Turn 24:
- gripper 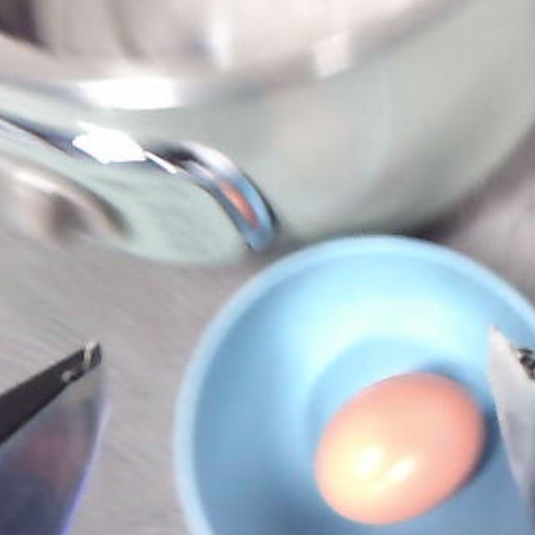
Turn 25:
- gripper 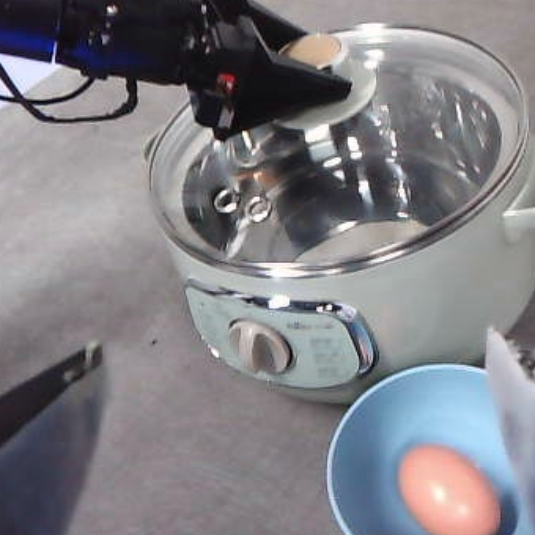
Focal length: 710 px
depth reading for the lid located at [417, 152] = 0.517 m
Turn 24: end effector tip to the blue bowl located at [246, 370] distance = 0.111 m
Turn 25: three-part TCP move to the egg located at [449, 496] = right: 0.073 m, then down: 0.182 m, then forward: 0.167 m
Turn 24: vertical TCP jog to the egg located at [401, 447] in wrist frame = down: 0.072 m
